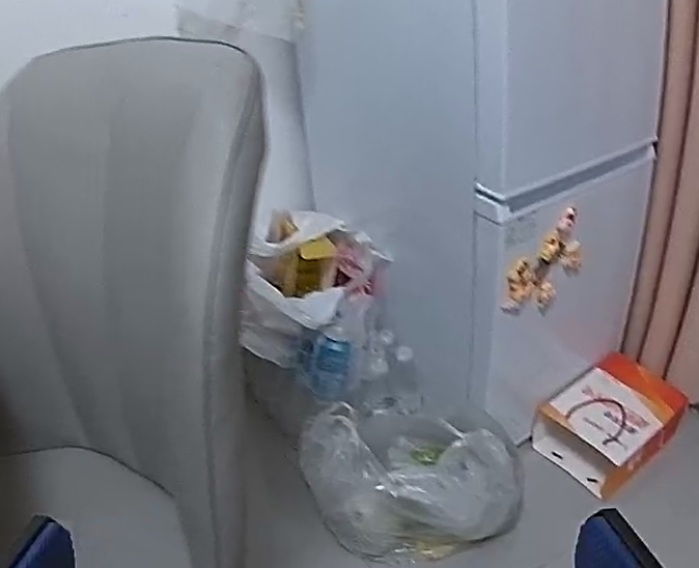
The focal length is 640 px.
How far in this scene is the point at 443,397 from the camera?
119.8 cm

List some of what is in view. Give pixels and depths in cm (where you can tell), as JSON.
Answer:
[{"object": "clear plastic bag", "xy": [411, 475]}, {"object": "grey chair", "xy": [115, 371], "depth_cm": 64.8}, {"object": "fridge", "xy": [530, 39], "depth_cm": 78.4}]

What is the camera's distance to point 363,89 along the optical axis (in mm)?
1045

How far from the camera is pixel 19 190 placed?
625 millimetres

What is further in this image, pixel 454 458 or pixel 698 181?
pixel 698 181

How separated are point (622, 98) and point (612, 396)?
1.923 ft

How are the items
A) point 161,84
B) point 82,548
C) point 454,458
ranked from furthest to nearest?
point 454,458 → point 82,548 → point 161,84

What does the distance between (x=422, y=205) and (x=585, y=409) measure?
1.713ft

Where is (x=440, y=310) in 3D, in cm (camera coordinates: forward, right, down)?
(110.8, 15.9, 4.5)

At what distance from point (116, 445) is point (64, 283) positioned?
0.205 meters

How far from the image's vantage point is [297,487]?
1192 millimetres

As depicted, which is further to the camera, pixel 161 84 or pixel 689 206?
pixel 689 206

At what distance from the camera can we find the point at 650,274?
3.973 feet

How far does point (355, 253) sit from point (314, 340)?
216 mm

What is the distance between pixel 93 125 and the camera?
1.916 ft

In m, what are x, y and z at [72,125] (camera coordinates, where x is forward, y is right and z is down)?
(0.594, -0.280, -0.166)

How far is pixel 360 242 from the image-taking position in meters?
1.221

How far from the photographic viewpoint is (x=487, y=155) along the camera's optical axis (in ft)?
2.868
